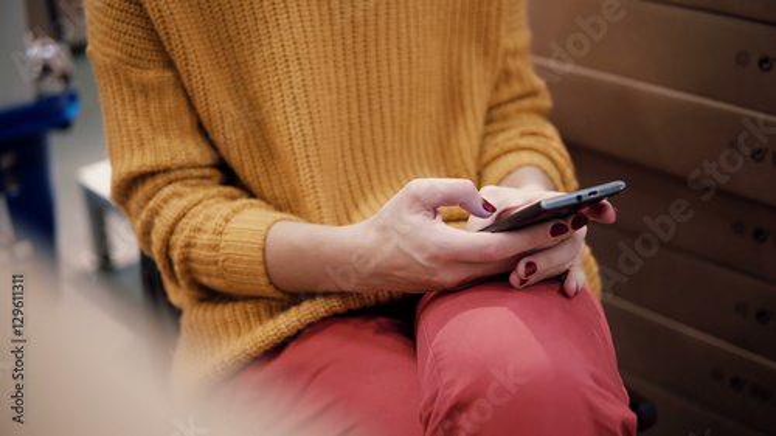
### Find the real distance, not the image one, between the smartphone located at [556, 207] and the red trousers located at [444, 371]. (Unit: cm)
16.7 centimeters

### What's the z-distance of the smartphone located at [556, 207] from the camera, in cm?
108.5 centimeters

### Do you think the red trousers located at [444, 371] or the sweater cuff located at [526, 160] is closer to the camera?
the red trousers

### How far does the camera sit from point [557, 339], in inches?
43.7 inches

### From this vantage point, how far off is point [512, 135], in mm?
1427 millimeters

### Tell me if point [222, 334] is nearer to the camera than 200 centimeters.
yes

